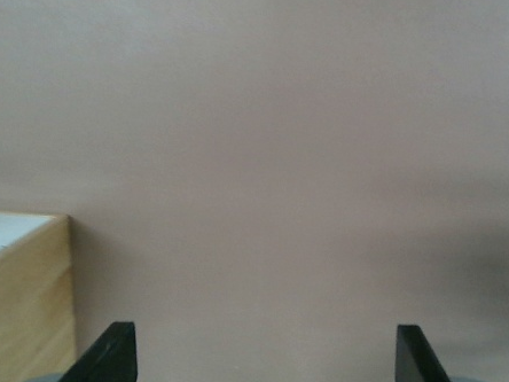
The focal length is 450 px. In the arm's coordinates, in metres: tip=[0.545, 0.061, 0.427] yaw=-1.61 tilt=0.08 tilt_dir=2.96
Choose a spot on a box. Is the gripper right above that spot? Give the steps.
Box: at (2, 322)
Going straight down, the gripper lands at: (291, 154)
Offset right in the picture ≈ -0.310 m
Offset up in the picture ≈ -0.155 m
Picture right, in the arm's axes = (cos(yaw), sin(yaw)) = (cos(-1.61), sin(-1.61)) = (-0.039, -0.999)
Picture up, in the arm's axes = (-sin(yaw), cos(yaw)) = (0.999, -0.039)
Move = offset right * picture right + offset up * picture up = -0.310 * (-0.039, -0.999) + (-0.155) * (0.999, -0.039) = (-0.143, 0.316) m
Target = tip + move = (0.545, 0.061) + (-0.143, 0.316) = (0.402, 0.377) m
Distance to move = sqrt((-0.143)^2 + 0.316^2) = 0.347 m
Lined up (within 0.02 m)? 0.347 >= 0.02, so no
